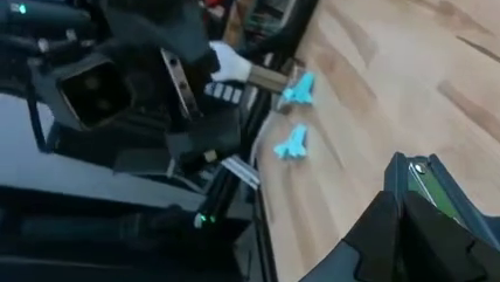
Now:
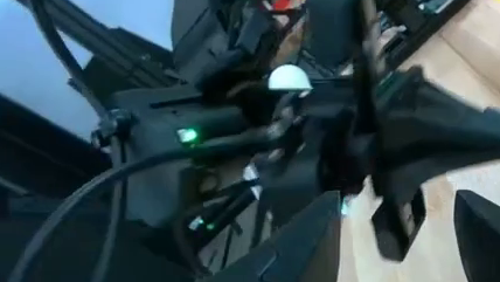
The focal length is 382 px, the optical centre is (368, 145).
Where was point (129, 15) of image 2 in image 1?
hidden
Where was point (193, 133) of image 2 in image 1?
moved
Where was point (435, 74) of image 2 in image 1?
[342, 0]
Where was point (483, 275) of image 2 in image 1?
on the gripper
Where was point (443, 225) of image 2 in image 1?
[373, 125]
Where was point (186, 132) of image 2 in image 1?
moved
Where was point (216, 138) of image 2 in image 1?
moved
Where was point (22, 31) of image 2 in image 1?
out of view
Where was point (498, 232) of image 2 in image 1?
on the gripper
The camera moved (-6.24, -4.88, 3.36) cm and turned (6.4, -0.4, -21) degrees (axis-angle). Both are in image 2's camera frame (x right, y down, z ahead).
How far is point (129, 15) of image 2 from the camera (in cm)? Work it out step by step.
In image 1: hidden, so can't triangulate
Depth by eye ≈ 277.6 cm
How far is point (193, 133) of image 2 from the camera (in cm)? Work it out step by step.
In image 1: it moved, so can't triangulate
Depth by eye ≈ 20.7 cm
